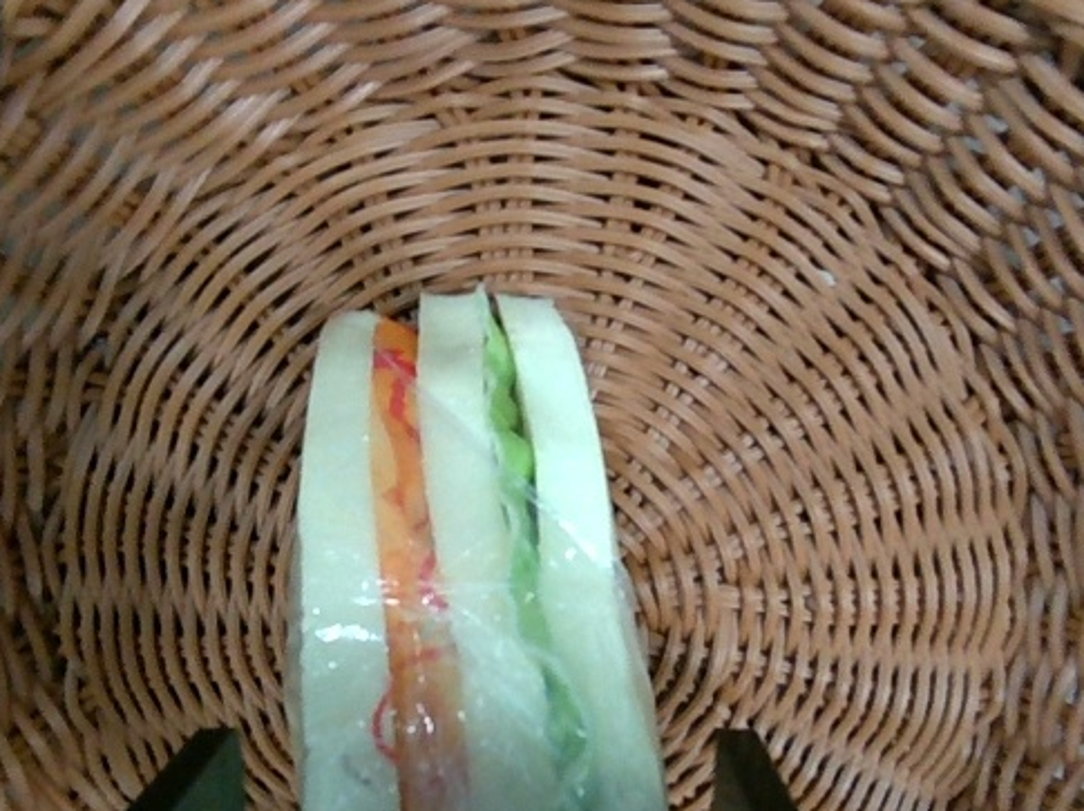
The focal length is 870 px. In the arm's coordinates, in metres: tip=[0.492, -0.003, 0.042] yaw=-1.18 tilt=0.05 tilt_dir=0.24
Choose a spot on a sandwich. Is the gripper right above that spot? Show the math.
Sandwich: pixel (477, 662)
Going straight down, the gripper lands at: (484, 749)
Error right in the image ≈ 0.002 m
Error up in the image ≈ 0.028 m
Image right, in the arm's axes = (cos(yaw), sin(yaw)) = (cos(-1.18), sin(-1.18)) = (0.381, -0.925)
Image up, in the arm's axes = (-sin(yaw), cos(yaw)) = (0.925, 0.381)
Move = error right · image right + error up · image up = 0.002 · (0.381, -0.925) + 0.028 · (0.925, 0.381) = (0.027, 0.009) m
Goal = tip + move = (0.492, -0.003) + (0.027, 0.009) = (0.519, 0.006) m
Distance to move = √(0.027² + 0.009²) = 0.028 m
Lined up (within 0.02 m)? 0.028 ≥ 0.02, so no
